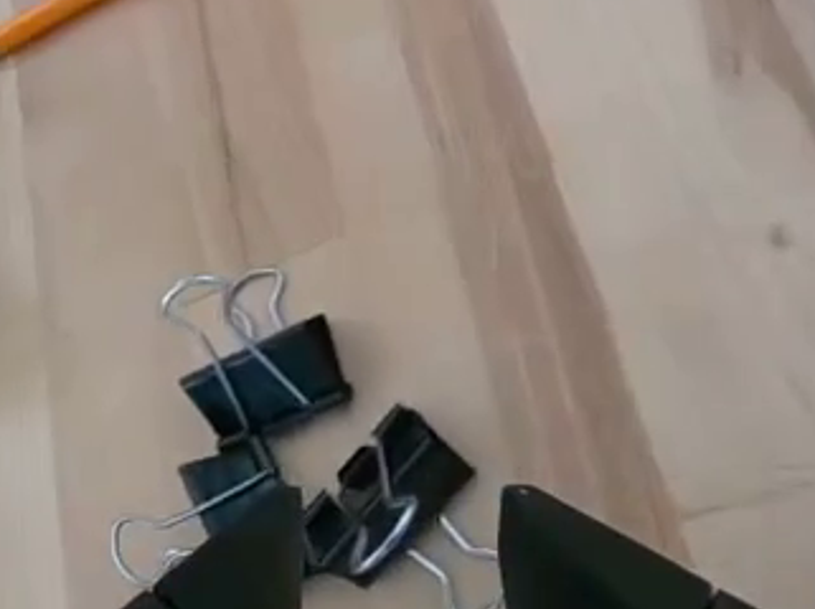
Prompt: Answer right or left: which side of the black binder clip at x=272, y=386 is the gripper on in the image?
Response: right

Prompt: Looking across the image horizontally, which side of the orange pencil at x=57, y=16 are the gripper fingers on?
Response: right

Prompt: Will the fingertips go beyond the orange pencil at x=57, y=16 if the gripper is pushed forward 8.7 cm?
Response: no

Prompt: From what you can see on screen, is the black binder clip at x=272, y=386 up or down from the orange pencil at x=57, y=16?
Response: down

